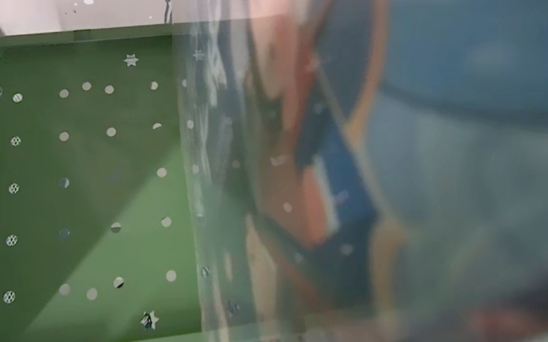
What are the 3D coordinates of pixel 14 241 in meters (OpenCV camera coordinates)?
(-0.151, 0.038, 0.257)

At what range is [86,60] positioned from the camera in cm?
30.6

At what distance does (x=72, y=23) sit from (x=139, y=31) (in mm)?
392

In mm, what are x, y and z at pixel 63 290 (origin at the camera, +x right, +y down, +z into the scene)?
(-119, 63, 254)

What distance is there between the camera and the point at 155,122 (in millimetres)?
300

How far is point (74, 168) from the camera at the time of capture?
0.28m

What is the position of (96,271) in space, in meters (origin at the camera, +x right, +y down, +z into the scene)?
(-0.103, 0.053, 0.261)

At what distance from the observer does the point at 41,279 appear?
9.97 inches

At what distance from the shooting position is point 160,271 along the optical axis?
269mm

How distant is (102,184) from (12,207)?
0.05 m

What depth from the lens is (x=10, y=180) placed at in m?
0.27

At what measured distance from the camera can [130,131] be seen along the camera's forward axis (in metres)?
0.29

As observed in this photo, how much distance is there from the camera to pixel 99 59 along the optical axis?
1.012 feet

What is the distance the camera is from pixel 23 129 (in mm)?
280
